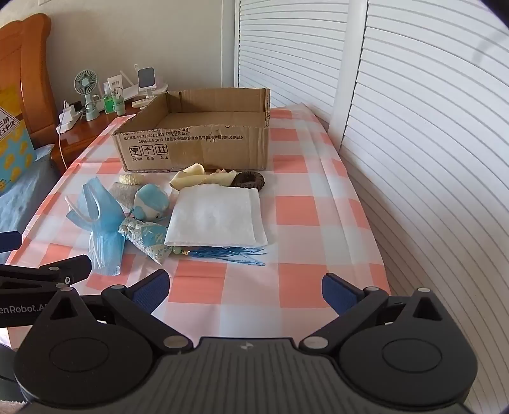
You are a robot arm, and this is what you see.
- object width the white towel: 111 mm
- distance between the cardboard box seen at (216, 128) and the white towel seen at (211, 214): 129 mm
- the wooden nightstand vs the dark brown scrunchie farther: the wooden nightstand
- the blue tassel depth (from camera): 268 mm
